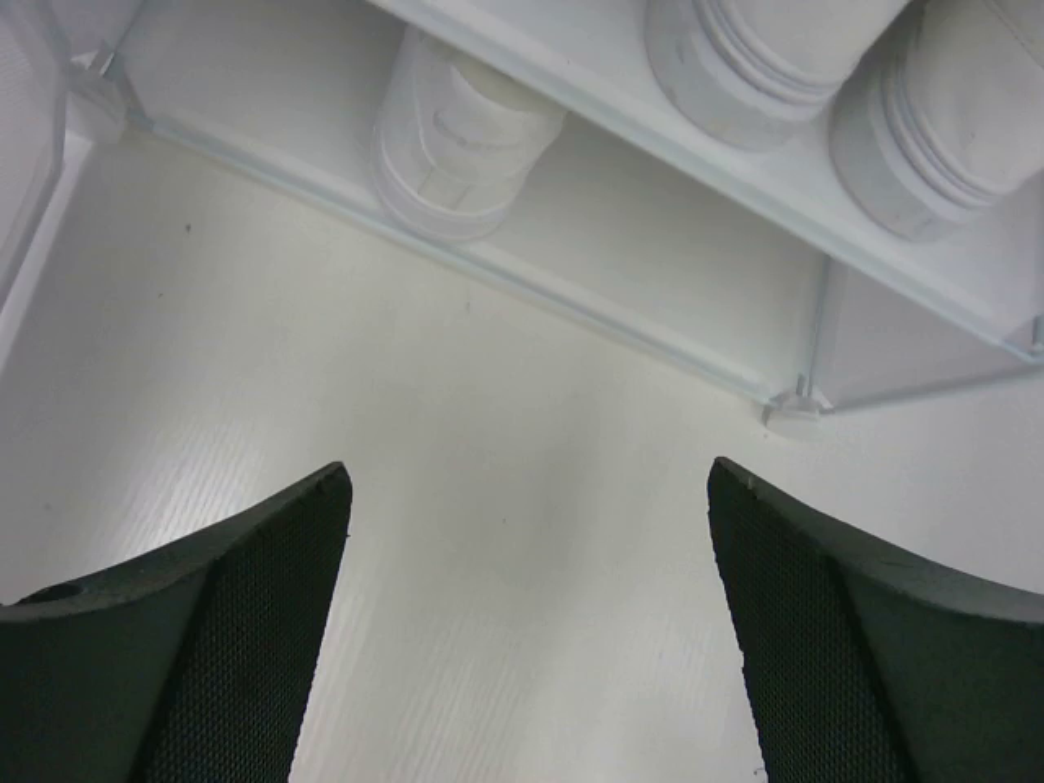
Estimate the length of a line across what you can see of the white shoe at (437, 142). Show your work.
Physical span ≈ 6.8 cm
Endpoints: (380, 111), (520, 188)
Span in pixels = √((520 - 380)² + (188 - 111)²) = 160 px
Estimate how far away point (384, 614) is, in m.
0.306
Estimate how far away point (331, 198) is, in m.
0.315
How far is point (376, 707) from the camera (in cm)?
30.0
